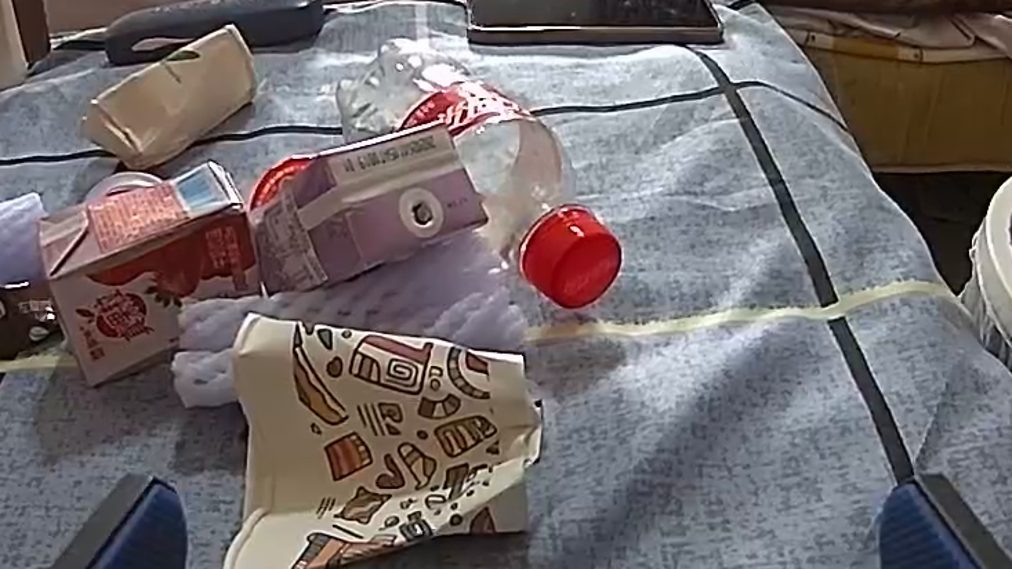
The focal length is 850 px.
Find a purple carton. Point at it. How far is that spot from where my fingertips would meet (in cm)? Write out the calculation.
Where the fingertips would meet: pixel (528, 462), depth: about 13.1 cm
Purple carton: pixel (361, 206), depth: about 25.1 cm
Forward = object depth - fingertip depth = 25.1 - 13.1 = 12.0 cm
Right of the fingertips: about -5.0 cm
Down from the fingertips: about -4.5 cm
Distance = sqrt(forward^2 + right^2 + down^2) = sqrt(12.0^2 + (-5.0)^2 + (-4.5)^2) = 13.8 cm
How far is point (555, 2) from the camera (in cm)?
53.7
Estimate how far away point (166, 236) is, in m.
0.26
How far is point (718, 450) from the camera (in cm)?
24.0
